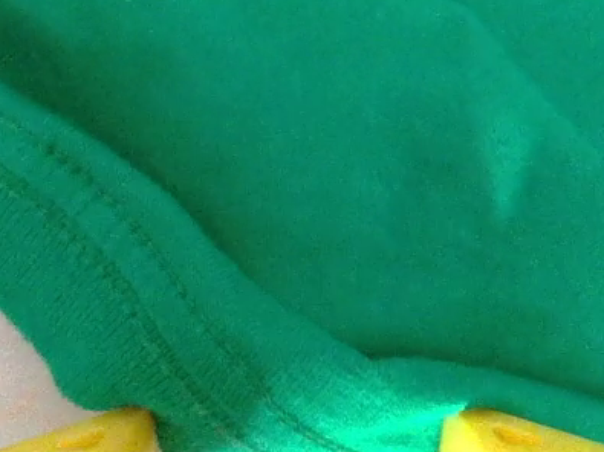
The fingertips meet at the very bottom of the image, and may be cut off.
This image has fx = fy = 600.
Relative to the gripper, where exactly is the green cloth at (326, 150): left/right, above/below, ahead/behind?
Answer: 5 mm to the right, 38 mm up and 27 mm forward in the gripper frame.
